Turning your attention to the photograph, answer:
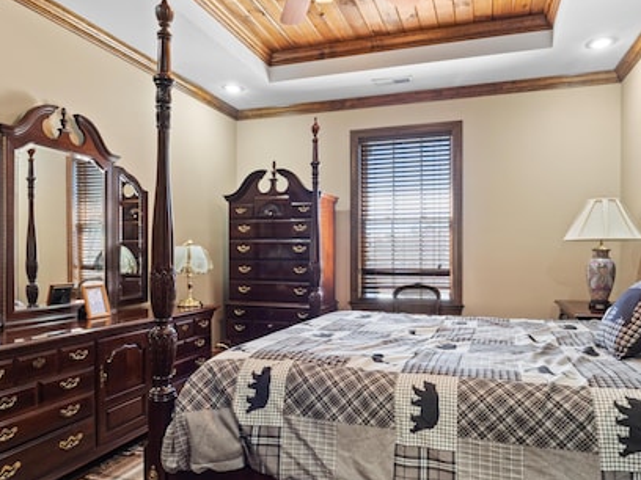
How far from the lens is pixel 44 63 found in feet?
9.68

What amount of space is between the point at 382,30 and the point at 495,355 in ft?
9.57

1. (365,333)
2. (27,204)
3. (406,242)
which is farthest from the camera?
(406,242)

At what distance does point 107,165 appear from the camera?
10.5 ft

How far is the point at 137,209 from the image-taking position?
11.5ft

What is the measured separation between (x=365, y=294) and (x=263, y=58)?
7.62 ft

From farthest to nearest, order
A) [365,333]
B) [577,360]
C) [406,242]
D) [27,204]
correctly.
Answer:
[406,242]
[27,204]
[365,333]
[577,360]

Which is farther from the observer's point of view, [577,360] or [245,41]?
[245,41]

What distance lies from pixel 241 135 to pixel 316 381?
3853 millimetres

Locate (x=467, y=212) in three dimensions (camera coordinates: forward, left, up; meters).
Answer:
(3.99, -1.36, 0.25)

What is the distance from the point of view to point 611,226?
9.08 ft

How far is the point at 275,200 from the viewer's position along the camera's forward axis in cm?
406

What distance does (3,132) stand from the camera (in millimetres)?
2501

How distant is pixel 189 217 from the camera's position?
4.20 meters

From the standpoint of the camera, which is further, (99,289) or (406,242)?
(406,242)

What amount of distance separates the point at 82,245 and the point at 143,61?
156cm

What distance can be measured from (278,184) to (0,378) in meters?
2.85

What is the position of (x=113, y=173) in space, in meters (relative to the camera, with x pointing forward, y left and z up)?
(3.27, 1.40, 0.45)

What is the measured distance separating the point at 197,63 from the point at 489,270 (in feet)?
9.93

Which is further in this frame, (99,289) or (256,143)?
(256,143)

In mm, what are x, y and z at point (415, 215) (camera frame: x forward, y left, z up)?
(4235, -929, 226)

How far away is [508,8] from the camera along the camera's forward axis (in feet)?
10.6

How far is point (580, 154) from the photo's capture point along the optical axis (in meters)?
3.65
